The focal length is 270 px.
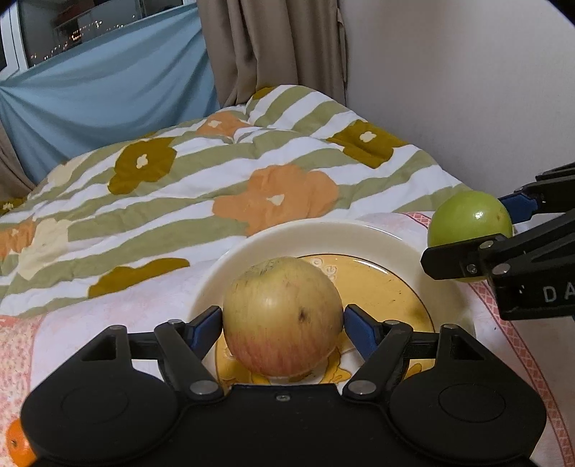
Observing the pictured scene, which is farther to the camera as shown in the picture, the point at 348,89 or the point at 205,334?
the point at 348,89

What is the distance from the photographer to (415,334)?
9.7 centimetres

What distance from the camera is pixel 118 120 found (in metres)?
1.031

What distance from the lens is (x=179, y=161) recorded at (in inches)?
26.39

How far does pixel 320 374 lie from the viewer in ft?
0.542

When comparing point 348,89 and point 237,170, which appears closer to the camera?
point 237,170

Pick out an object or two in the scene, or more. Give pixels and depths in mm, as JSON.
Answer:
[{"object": "yellow-red apple", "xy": [283, 316], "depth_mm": 124}, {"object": "green apple", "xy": [469, 225], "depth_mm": 114}, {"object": "cream plate", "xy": [298, 234], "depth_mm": 225}, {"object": "wall", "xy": [467, 90], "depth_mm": 565}]

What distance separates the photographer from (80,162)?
0.797 meters

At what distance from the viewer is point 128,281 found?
0.476 metres

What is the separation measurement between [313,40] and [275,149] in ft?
2.502

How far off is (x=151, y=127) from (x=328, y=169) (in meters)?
1.017

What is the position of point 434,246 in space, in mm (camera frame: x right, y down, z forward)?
(87, -2, 137)

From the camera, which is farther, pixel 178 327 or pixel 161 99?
pixel 161 99

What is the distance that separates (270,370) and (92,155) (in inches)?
42.04

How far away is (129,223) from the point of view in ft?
1.926

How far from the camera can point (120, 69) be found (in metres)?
0.874

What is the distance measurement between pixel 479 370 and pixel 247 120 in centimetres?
110.0

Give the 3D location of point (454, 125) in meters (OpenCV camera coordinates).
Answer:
(0.569, -0.412, 0.688)
